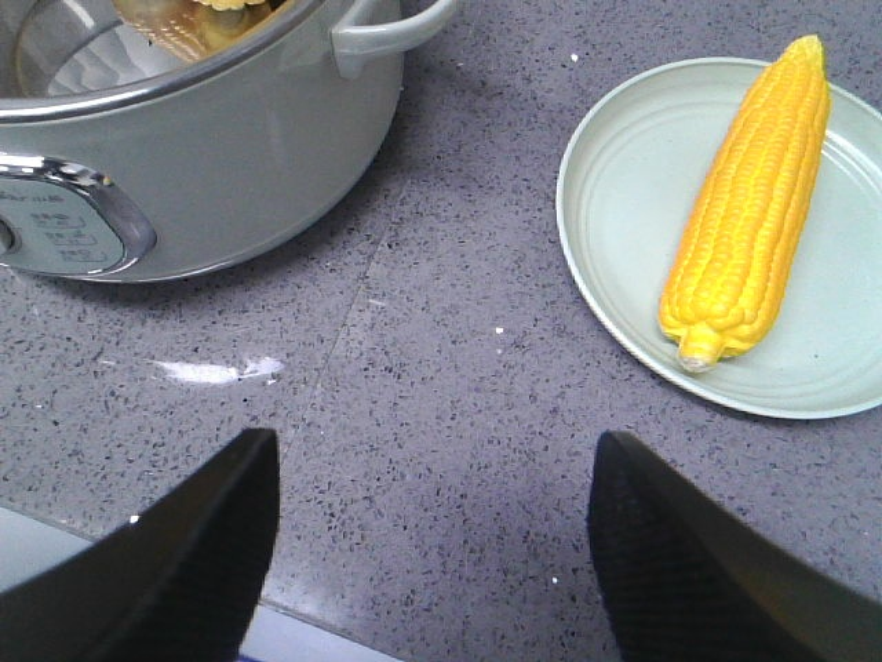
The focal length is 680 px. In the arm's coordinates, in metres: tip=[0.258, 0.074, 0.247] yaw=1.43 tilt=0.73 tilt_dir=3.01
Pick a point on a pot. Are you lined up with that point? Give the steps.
Pot: at (155, 166)
Spot straight below the gripper: (434, 535)
Error right in the image ≈ -0.100 m
Error up in the image ≈ 0.117 m
Image right, in the arm's axes = (cos(yaw), sin(yaw)) = (cos(1.43), sin(1.43)) = (0.140, 0.990)
Image up, in the arm's axes = (-sin(yaw), cos(yaw)) = (-0.990, 0.140)
Move = error right · image right + error up · image up = -0.100 · (0.140, 0.990) + 0.117 · (-0.990, 0.140) = (-0.130, -0.083) m
Target = tip + move = (0.258, 0.074) + (-0.130, -0.083) = (0.128, -0.009) m
Distance to move = √((-0.130)² + (-0.083)²) = 0.154 m
Lined up (within 0.02 m)? 0.154 ≥ 0.02, so no
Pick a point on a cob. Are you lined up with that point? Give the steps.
Cob: at (726, 282)
Spot straight below the gripper: (434, 535)
Error right in the image ≈ 0.123 m
Error up in the image ≈ 0.103 m
Image right, in the arm's axes = (cos(yaw), sin(yaw)) = (cos(1.43), sin(1.43)) = (0.140, 0.990)
Image up, in the arm's axes = (-sin(yaw), cos(yaw)) = (-0.990, 0.140)
Move = error right · image right + error up · image up = 0.123 · (0.140, 0.990) + 0.103 · (-0.990, 0.140) = (-0.085, 0.136) m
Target = tip + move = (0.258, 0.074) + (-0.085, 0.136) = (0.173, 0.210) m
Distance to move = √((-0.085)² + 0.136²) = 0.160 m
Lined up (within 0.02 m)? 0.160 ≥ 0.02, so no
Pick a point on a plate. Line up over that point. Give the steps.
Plate: at (638, 157)
Spot straight below the gripper: (434, 535)
Error right in the image ≈ 0.106 m
Error up in the image ≈ 0.194 m
Image right, in the arm's axes = (cos(yaw), sin(yaw)) = (cos(1.43), sin(1.43)) = (0.140, 0.990)
Image up, in the arm's axes = (-sin(yaw), cos(yaw)) = (-0.990, 0.140)
Move = error right · image right + error up · image up = 0.106 · (0.140, 0.990) + 0.194 · (-0.990, 0.140) = (-0.177, 0.132) m
Target = tip + move = (0.258, 0.074) + (-0.177, 0.132) = (0.081, 0.206) m
Distance to move = √((-0.177)² + 0.132²) = 0.221 m
Lined up to begin with (within 0.02 m)? 0.221 ≥ 0.02, so no
